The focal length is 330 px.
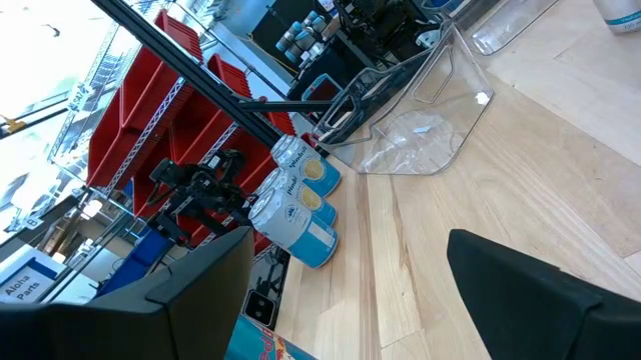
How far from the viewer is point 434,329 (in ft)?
0.836

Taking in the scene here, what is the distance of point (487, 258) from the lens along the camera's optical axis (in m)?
0.085

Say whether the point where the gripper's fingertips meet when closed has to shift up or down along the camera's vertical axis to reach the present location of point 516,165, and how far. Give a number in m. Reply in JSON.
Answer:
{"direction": "up", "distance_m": 0.034}

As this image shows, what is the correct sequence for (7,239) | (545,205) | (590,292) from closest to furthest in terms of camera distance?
(590,292) < (545,205) < (7,239)

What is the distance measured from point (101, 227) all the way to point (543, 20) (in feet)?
13.563

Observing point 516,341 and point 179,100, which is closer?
point 516,341

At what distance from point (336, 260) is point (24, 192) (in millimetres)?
4479

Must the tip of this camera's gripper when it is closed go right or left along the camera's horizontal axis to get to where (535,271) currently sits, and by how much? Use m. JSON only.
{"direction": "right", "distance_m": 0.038}

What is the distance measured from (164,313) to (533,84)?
0.419 metres

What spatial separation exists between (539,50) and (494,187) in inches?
8.29

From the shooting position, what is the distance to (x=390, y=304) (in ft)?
1.019

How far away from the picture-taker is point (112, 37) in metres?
3.274

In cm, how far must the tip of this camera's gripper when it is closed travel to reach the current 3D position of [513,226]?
21.0

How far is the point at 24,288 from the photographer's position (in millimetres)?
2255

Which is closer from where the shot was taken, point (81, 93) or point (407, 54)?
point (407, 54)

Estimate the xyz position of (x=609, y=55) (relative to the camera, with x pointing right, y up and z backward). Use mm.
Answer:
(268, 117, -299)

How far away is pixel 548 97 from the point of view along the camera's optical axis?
32.5 cm

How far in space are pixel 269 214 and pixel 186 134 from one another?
154.2cm

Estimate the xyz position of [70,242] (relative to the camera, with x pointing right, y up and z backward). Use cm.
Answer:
(-274.7, -66.8, -351.2)

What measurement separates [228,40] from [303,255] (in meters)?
3.776

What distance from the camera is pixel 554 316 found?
2.53 inches

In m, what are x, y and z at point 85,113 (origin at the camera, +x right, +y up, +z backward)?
(-2.558, 0.739, -3.481)

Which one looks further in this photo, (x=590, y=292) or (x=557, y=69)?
(x=557, y=69)

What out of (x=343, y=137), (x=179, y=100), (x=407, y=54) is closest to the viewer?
(x=407, y=54)

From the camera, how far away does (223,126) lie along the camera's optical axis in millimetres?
1621

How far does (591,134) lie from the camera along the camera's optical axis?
10.22 inches

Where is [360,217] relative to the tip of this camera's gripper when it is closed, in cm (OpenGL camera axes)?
(4.4, -3.3, -35.4)
